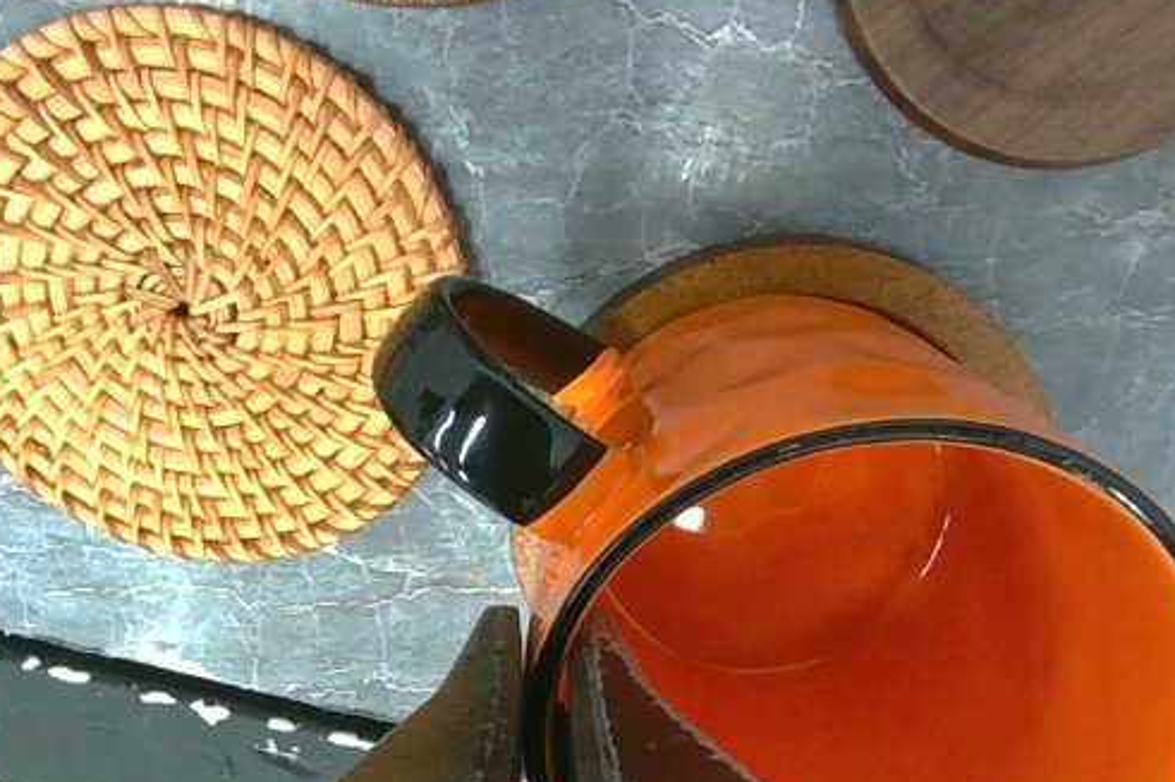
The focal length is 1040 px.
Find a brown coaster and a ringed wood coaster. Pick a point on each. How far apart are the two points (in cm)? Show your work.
Brown coaster: at (180, 225), depth ≈ 19.1 cm
Ringed wood coaster: at (1054, 46), depth ≈ 17.5 cm
Difference in the image plane ≈ 15.7 cm
Depth difference = 19.1 − 17.5 = 1.6 cm
Distance = √(difference in the image plane² + depth difference²) = √(15.7² + 1.6²) = 15.8 cm
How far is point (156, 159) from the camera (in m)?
0.186
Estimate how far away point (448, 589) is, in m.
0.229
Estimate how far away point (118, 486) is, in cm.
21.4
